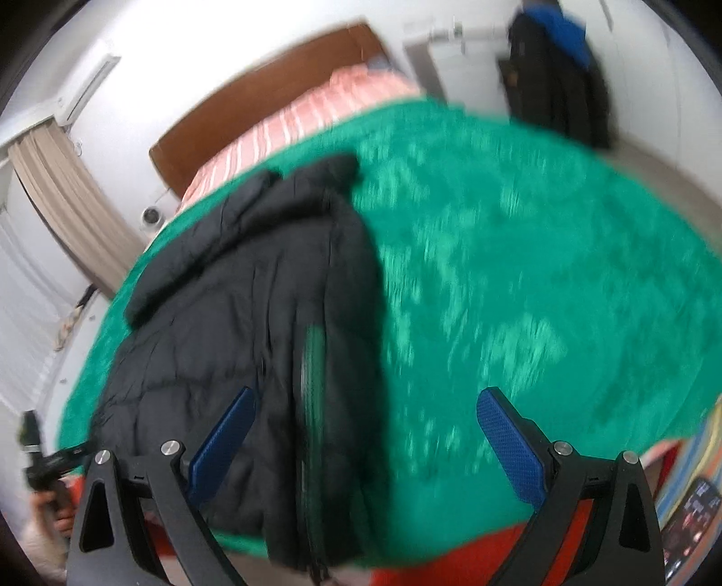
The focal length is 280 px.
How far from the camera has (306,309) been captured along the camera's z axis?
17.4 centimetres

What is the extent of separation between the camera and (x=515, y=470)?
2.70 inches

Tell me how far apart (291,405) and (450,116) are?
1.877 ft

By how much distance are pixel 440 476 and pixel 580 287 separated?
0.16 meters

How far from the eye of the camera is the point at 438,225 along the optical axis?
0.25m

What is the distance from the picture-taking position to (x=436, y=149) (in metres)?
0.35

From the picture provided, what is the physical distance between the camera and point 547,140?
0.875ft

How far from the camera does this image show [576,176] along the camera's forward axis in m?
0.21

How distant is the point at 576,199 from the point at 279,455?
31.6cm

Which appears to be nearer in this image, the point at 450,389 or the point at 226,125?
the point at 450,389

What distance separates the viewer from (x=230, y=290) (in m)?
0.24

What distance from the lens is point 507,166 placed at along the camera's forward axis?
265 mm

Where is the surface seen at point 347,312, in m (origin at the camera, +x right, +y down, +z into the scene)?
(-0.010, 0.002, 0.184)

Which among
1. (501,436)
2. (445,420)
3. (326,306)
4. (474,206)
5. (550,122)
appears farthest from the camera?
(550,122)

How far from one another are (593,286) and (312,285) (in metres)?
0.20

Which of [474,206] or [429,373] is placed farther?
[474,206]

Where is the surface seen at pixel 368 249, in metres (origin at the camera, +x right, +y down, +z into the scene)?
(0.007, -0.055, 0.243)

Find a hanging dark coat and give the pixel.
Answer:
(560, 67)
